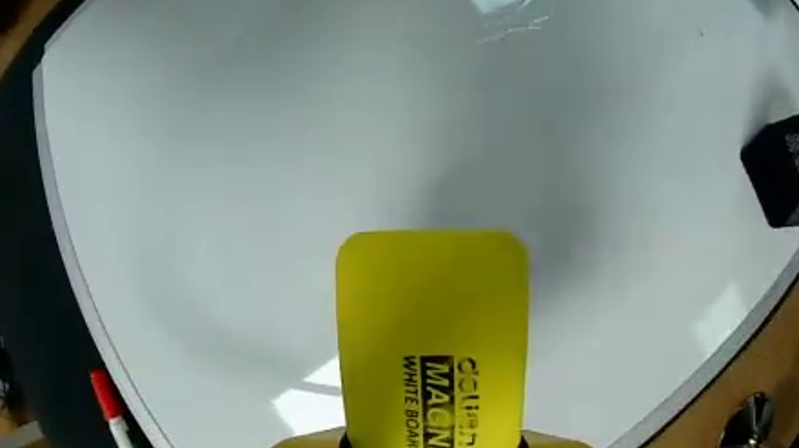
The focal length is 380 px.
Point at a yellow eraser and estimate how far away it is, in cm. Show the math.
Pixel: (431, 301)
Edges: (345, 402), (522, 402)
Apparent span = 522 - 345 = 177 px
Actual span: about 4.7 cm
Distance = focal length * actual span / apparent span = 380 * 4.7 / 177 = 10.1 cm
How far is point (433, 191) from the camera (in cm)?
20.4
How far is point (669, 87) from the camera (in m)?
0.21
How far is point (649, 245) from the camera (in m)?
0.21
